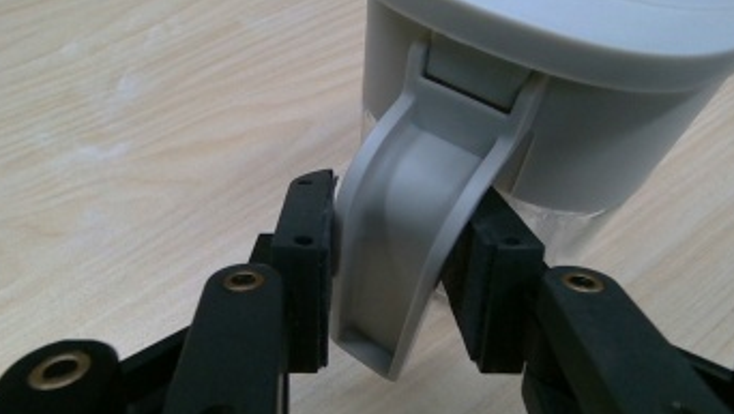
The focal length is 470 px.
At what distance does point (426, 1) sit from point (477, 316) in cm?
5.5

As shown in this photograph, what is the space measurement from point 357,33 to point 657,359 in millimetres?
223

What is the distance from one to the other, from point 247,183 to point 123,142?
6.1 centimetres

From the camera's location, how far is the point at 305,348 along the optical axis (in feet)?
0.277

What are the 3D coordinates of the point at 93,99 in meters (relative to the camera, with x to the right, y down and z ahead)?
(-0.128, -0.050, 0.214)

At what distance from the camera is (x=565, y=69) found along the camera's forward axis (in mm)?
70

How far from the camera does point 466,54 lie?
82 millimetres

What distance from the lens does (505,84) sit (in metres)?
0.083

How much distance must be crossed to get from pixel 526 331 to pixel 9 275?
0.177 m

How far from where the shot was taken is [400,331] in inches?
3.99

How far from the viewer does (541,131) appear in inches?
3.50

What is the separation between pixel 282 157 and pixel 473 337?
0.132m

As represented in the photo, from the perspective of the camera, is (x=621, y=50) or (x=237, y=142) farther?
(x=237, y=142)

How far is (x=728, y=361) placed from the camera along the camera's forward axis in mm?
155

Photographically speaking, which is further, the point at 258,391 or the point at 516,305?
the point at 516,305

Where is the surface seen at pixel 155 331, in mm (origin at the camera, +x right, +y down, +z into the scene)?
(-71, 42, 154)

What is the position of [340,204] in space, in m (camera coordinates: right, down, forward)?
(-0.005, 0.000, 0.093)

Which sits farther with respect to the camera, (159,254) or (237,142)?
(237,142)

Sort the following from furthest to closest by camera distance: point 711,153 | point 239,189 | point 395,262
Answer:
point 711,153 > point 239,189 > point 395,262

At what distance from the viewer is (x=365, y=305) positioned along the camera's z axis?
105mm

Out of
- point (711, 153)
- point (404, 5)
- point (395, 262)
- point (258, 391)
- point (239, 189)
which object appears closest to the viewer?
point (258, 391)

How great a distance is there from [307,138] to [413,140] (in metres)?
0.117

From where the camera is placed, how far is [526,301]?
8.2cm
